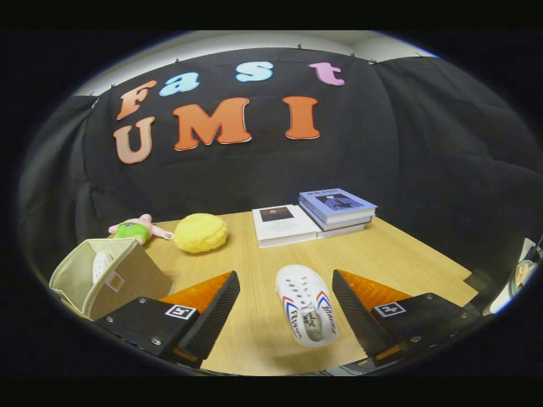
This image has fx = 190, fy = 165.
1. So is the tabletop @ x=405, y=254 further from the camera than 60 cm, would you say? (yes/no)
no
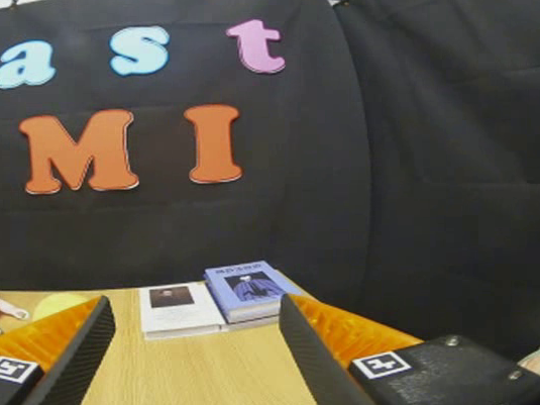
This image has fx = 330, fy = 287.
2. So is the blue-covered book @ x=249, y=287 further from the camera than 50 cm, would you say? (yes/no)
yes
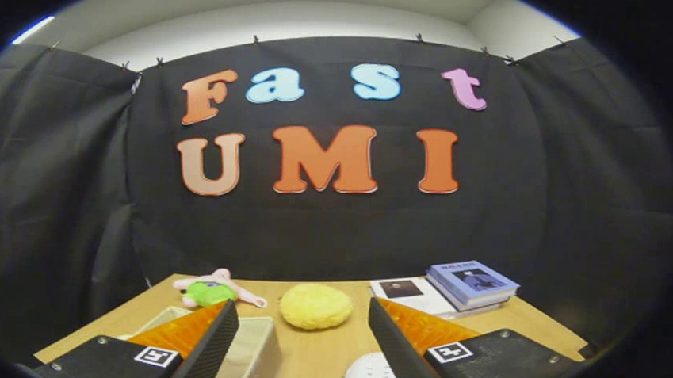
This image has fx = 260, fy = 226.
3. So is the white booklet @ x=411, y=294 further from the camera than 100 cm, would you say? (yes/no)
no
